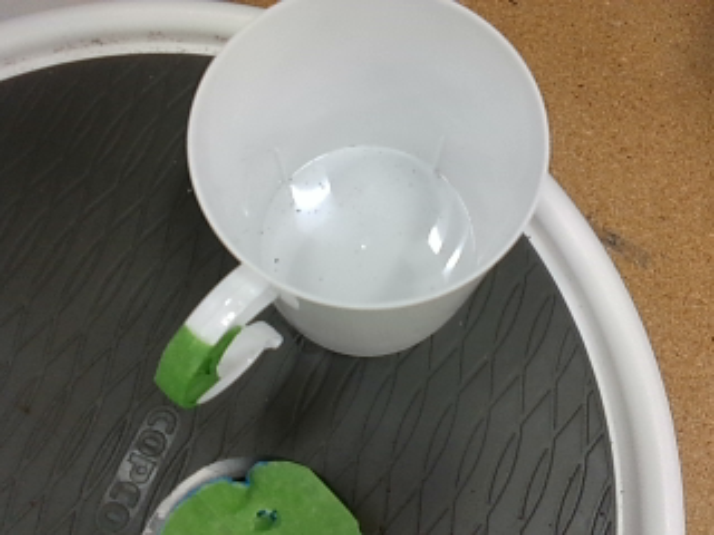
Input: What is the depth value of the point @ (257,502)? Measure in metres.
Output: approximately 0.159m
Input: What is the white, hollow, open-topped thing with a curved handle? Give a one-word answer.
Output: Cup
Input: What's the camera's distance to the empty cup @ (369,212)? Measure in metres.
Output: approximately 0.207m
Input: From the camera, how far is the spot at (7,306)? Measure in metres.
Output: approximately 0.208m
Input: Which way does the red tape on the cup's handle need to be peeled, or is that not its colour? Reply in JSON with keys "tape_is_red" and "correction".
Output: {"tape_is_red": false, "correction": "The tape on the cup's handle is green, not red."}
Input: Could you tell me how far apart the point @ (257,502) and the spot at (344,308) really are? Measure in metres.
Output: approximately 0.060m
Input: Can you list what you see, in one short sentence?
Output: I see a white cup with green tape on its handle, a green-topped object, and a round dark turntable with a white rim on a brown speckled surface.
